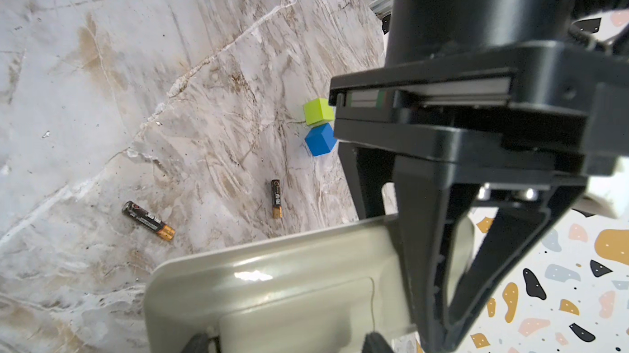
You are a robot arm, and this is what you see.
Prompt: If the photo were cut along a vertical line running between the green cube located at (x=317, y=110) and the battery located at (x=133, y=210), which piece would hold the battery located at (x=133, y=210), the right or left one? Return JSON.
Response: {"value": "left"}

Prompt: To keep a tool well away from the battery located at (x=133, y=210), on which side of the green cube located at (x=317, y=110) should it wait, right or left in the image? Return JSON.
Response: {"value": "right"}

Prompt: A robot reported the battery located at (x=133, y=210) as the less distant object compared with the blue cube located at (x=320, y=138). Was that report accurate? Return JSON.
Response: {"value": "yes"}

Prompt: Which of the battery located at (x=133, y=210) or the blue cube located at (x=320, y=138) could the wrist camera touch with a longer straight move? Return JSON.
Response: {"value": "the blue cube"}

